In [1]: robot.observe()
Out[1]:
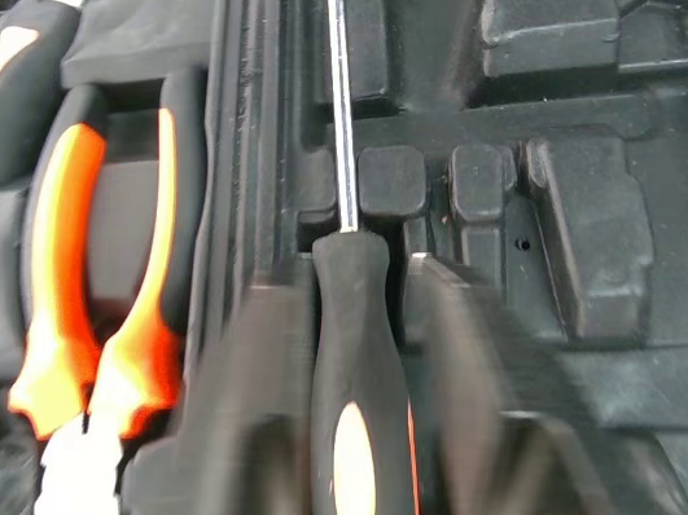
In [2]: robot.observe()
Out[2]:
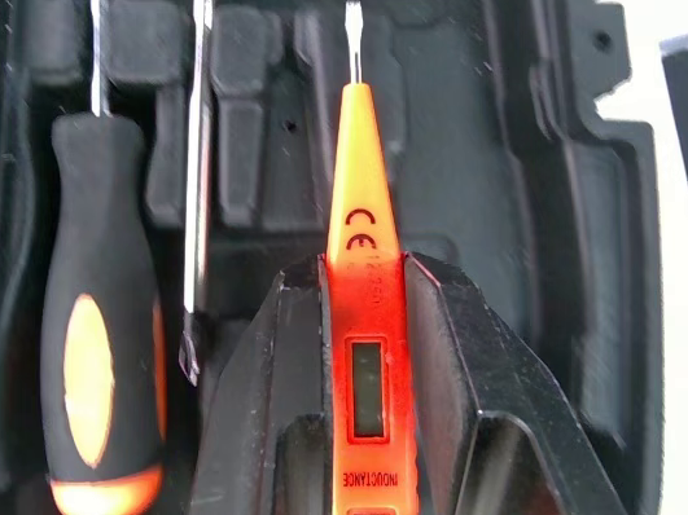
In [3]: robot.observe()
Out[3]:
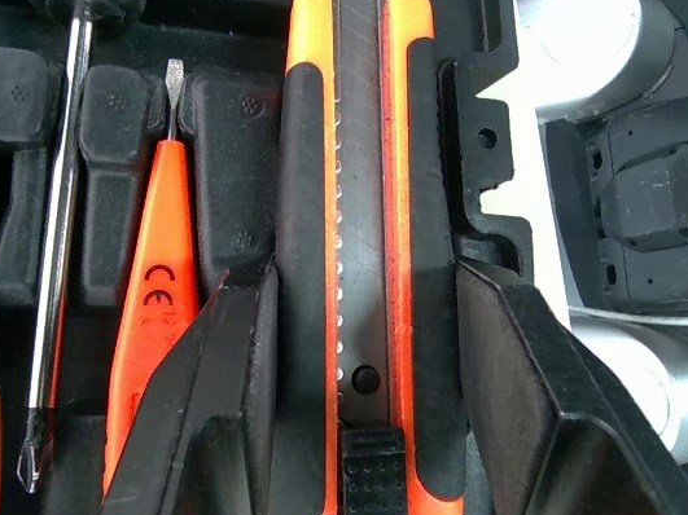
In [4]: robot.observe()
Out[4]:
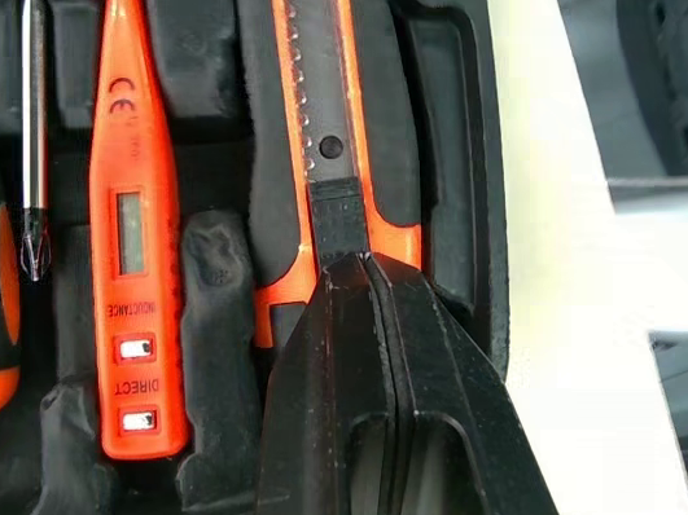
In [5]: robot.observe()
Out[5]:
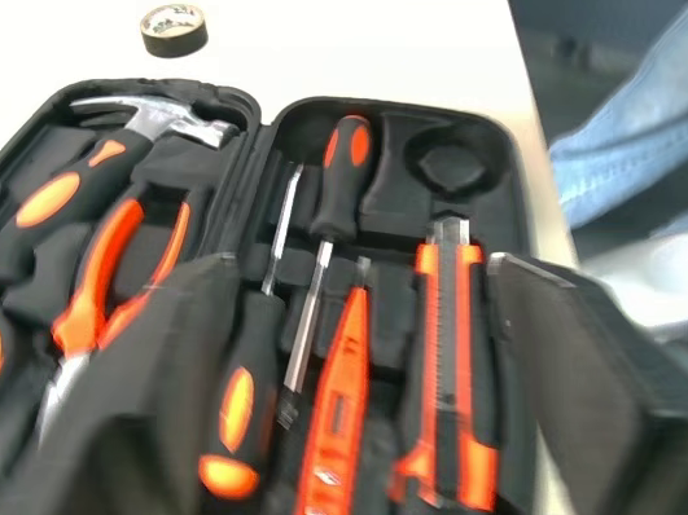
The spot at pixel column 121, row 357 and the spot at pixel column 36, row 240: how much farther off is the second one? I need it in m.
Estimated 0.176 m.
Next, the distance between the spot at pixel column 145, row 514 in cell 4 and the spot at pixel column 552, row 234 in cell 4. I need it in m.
About 0.116 m.
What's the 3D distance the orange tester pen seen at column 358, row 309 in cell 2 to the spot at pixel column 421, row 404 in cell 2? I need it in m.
The distance is about 0.020 m.
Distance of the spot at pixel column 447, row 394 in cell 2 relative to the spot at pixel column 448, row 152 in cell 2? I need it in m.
I'd say 0.078 m.
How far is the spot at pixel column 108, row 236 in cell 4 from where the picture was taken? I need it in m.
0.101 m.
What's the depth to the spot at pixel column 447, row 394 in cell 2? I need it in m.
Depth: 0.069 m.
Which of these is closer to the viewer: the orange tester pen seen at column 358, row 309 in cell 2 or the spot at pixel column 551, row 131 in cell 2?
It's the orange tester pen seen at column 358, row 309 in cell 2.
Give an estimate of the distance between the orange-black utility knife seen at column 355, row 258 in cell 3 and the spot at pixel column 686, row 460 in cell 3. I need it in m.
I get 0.286 m.
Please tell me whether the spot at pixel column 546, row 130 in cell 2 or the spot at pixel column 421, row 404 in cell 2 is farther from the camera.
That's the spot at pixel column 546, row 130 in cell 2.
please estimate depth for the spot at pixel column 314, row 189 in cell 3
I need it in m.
Somewhere near 0.105 m.
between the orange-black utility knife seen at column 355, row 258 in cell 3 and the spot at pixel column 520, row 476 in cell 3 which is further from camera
the orange-black utility knife seen at column 355, row 258 in cell 3
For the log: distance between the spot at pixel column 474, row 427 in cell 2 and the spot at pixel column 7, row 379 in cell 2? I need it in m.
Straight line: 0.090 m.
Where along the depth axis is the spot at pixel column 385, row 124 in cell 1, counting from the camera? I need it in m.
0.150 m.
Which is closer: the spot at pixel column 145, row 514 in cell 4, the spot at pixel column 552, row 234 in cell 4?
The spot at pixel column 145, row 514 in cell 4 is closer.
